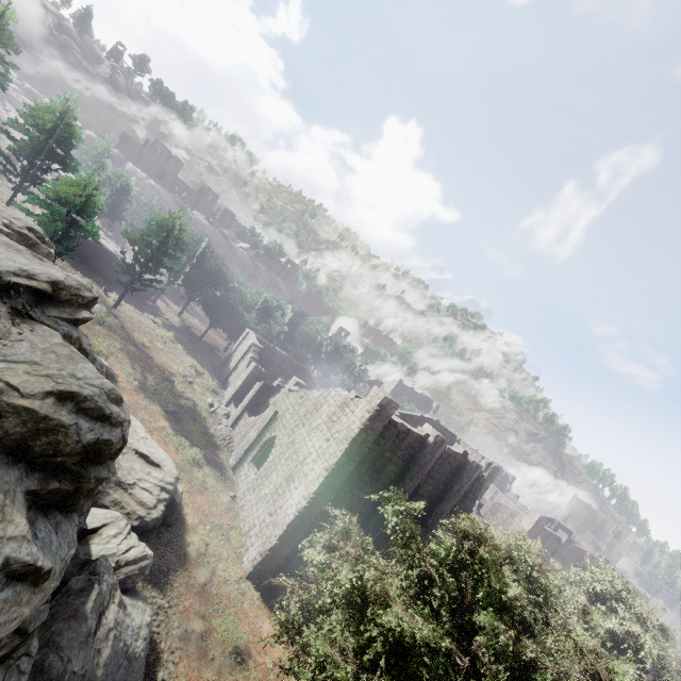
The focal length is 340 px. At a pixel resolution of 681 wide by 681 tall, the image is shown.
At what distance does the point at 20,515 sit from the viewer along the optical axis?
483cm

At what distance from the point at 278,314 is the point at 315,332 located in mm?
20489

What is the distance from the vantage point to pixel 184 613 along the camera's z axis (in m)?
14.6

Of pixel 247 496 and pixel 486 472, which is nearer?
pixel 247 496

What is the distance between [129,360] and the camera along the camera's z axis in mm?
28156

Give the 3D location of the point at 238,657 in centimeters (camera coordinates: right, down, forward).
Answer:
(-431, 1343, 1445)

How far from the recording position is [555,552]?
39250mm

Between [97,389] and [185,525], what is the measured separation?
15.6 m

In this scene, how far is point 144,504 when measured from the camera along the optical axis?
15398mm

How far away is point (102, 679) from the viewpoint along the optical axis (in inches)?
341

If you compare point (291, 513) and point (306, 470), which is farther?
point (306, 470)

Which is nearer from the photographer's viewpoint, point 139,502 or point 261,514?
point 139,502

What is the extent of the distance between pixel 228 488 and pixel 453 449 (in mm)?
16153

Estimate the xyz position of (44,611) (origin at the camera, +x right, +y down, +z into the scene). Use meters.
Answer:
(-4.42, 4.04, 5.08)

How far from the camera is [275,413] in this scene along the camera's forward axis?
88.0ft

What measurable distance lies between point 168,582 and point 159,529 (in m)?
2.77

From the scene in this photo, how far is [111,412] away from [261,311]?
49.8 meters

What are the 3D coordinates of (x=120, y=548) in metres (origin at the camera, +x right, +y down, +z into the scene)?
(-8.12, 7.68, 12.58)

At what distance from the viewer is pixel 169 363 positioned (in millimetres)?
33938

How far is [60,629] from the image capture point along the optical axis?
8.54 m

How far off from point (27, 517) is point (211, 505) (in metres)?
18.3

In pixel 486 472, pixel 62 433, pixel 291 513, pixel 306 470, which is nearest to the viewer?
pixel 62 433

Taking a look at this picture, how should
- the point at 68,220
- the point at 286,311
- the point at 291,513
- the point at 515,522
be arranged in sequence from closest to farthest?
the point at 291,513
the point at 68,220
the point at 515,522
the point at 286,311
